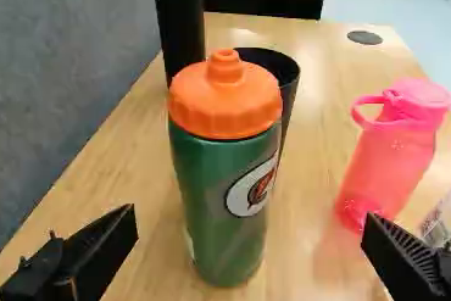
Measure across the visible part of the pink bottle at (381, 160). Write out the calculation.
Actual size ≈ 17.4 cm
Opposite edges: (356, 233), (411, 77)
Size in the image = sqrt((411 - 356)^2 + (233 - 77)^2) = 165 px
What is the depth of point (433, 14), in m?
3.243
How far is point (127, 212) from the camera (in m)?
0.169
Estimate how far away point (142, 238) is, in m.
0.323
